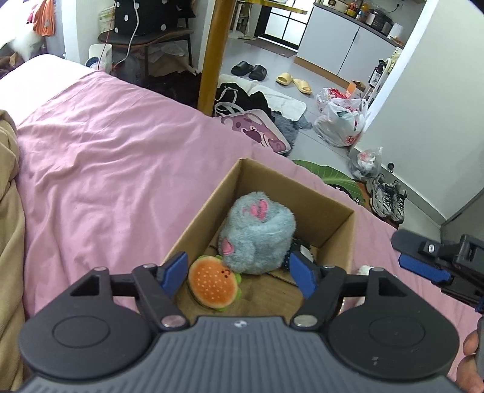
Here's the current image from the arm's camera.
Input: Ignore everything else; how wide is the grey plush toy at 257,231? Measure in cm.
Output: 7.6 centimeters
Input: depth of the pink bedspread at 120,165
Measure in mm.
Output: 327 millimeters
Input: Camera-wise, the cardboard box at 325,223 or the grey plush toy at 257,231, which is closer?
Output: The grey plush toy
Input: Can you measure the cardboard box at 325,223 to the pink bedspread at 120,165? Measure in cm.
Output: 31.9 centimeters
